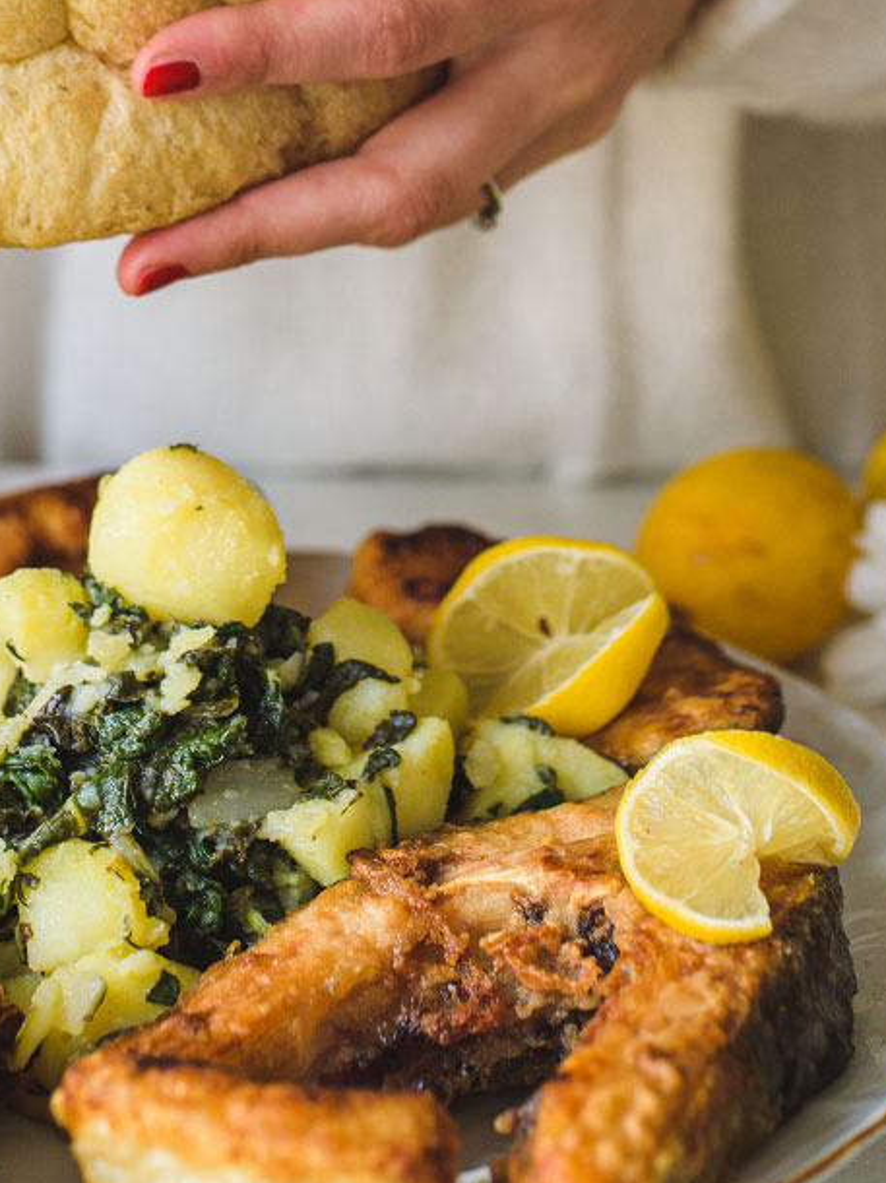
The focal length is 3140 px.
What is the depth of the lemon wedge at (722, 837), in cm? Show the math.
Edges: (614, 828), (858, 828)
True size ≈ 4.9 cm
Size in the image = 858 - 614 = 244 px
Depth = focal length * true size / size in the image = 3140 * 4.9 / 244 = 63.1 cm
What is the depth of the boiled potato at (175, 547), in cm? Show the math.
Edges: (88, 541), (284, 541)
True size ≈ 4.3 cm
Size in the image = 284 - 88 = 196 px
Depth = focal length * true size / size in the image = 3140 * 4.3 / 196 = 68.9 cm
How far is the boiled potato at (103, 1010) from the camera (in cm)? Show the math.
Edges: (18, 1067), (179, 964)
True size ≈ 3.8 cm
Size in the image = sqrt((179 - 18)^2 + (1067 - 964)^2) = 191 px
Depth = focal length * true size / size in the image = 3140 * 3.8 / 191 = 62.5 cm
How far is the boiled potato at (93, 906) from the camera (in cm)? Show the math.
Edges: (19, 923), (167, 923)
True size ≈ 3.0 cm
Size in the image = 167 - 19 = 148 px
Depth = focal length * true size / size in the image = 3140 * 3.0 / 148 = 63.6 cm
